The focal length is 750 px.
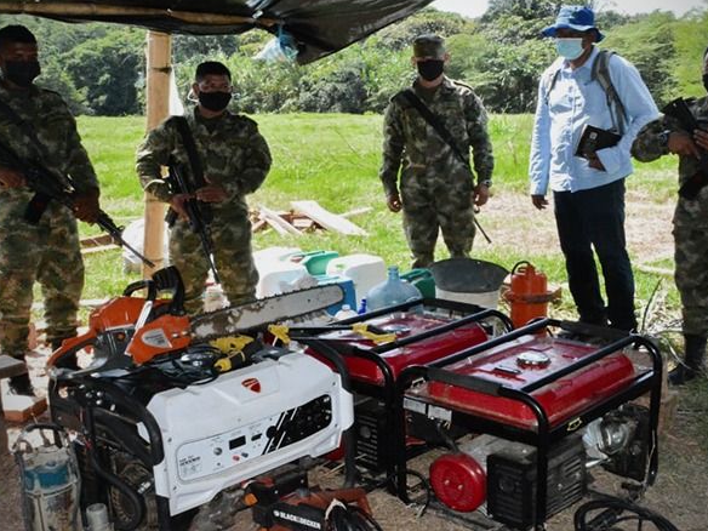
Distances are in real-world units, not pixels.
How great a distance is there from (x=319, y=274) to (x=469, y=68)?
1516 centimetres

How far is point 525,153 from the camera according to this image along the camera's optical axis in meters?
14.5

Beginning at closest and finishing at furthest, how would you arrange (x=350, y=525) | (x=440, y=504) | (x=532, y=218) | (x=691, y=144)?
(x=350, y=525) → (x=440, y=504) → (x=691, y=144) → (x=532, y=218)

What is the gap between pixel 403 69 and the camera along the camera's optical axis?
2052 centimetres

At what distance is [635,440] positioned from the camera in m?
3.83

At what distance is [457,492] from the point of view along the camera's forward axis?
3465mm

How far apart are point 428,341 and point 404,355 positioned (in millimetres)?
255

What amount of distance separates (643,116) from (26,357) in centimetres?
510

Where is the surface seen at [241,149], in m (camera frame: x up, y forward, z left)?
(0.90, 5.82, 0.87)

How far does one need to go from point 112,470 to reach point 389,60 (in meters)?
19.0

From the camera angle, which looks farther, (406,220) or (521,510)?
(406,220)

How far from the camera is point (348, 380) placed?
11.6 ft

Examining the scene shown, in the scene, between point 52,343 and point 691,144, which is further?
point 52,343

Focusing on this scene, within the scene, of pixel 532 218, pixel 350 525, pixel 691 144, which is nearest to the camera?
pixel 350 525

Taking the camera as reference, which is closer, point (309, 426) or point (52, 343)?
point (309, 426)

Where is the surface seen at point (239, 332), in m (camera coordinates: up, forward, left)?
(-0.33, 3.77, 0.57)

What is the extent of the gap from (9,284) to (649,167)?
37.2 feet

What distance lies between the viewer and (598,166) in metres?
5.19

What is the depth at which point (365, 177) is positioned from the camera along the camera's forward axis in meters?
14.2

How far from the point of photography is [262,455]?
10.4 feet

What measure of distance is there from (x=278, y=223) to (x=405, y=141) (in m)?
4.24

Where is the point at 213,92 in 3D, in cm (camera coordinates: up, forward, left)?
(128, 558, 104)

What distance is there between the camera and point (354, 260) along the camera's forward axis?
6436mm
